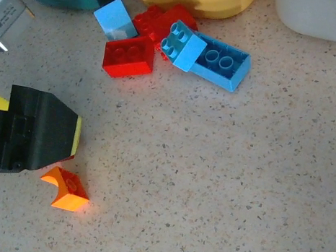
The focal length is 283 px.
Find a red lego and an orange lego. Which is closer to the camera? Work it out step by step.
Red lego: at (129, 55), depth ≈ 28.5 cm
Orange lego: at (64, 189), depth ≈ 25.2 cm
Depths: 25.2 < 28.5
Closer: orange lego
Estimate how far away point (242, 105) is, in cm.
26.4
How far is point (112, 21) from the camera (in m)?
0.297
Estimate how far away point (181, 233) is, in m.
0.241
